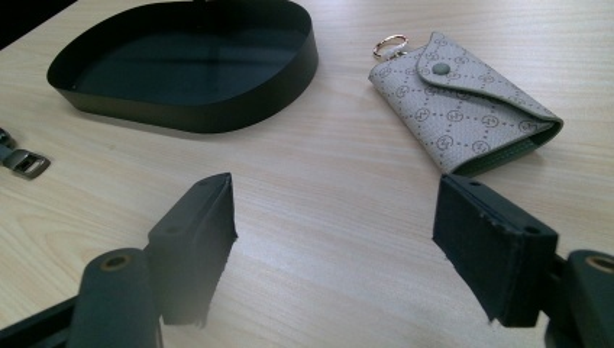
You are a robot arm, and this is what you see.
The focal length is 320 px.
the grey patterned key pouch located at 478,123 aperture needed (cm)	6.0
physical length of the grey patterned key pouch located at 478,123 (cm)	9.2
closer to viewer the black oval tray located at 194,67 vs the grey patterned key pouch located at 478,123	grey patterned key pouch
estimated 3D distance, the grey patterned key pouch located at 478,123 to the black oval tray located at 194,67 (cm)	26.2
